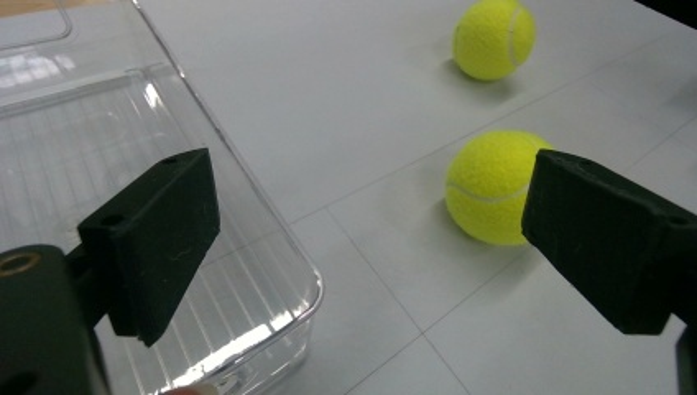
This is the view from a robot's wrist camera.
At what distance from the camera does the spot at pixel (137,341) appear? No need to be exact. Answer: Approximately 16 centimetres.
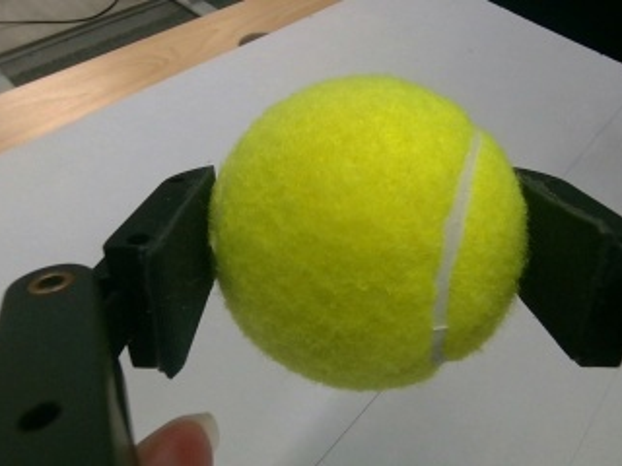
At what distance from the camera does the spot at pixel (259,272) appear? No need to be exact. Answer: Approximately 8 centimetres.
